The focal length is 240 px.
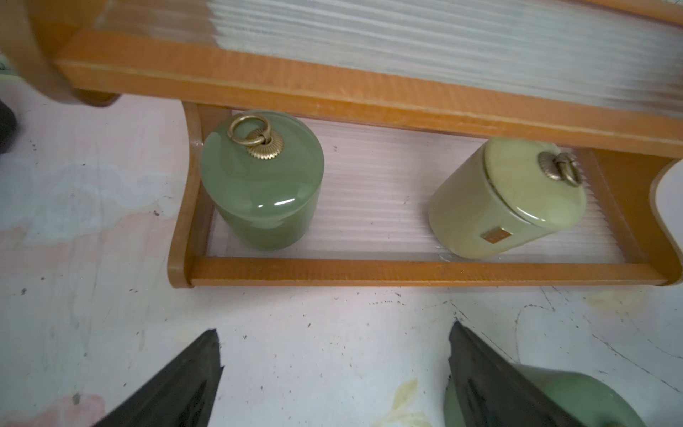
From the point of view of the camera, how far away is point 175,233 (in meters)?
0.170

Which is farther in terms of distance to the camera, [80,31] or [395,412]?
[395,412]

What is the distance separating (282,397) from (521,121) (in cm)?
21.8

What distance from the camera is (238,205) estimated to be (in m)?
0.134

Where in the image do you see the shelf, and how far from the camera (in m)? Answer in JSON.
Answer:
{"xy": [333, 96], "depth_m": 0.087}

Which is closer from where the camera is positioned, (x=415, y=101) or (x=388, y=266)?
(x=415, y=101)

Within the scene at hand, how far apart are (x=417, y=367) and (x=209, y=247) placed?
202mm

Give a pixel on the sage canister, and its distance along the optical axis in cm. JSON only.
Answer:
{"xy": [258, 191], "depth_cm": 13.6}

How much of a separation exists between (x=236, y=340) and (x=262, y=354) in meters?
0.023

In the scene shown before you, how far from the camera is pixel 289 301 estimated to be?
0.671 ft

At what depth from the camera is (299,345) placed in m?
0.194

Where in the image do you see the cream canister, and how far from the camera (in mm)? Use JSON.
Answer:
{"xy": [491, 206], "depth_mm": 169}

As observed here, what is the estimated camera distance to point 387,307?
217mm

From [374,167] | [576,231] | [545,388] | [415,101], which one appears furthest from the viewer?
[576,231]

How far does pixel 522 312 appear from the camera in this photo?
238 mm

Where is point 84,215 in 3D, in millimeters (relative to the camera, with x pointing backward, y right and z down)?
(-202, -213, 6)

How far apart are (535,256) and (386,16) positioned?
0.278 meters

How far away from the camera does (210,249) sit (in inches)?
8.15

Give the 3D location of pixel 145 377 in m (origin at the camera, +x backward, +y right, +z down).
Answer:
(-0.169, -0.135, 0.112)

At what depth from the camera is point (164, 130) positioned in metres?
0.245
